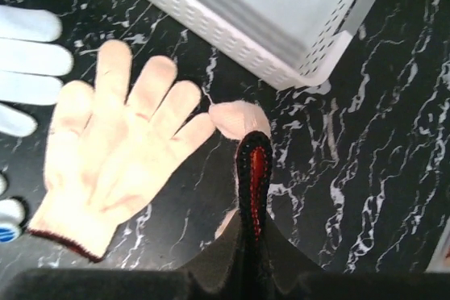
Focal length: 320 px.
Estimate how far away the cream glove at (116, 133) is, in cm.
31.1
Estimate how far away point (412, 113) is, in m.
0.412
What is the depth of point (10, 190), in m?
0.302
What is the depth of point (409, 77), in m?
0.406
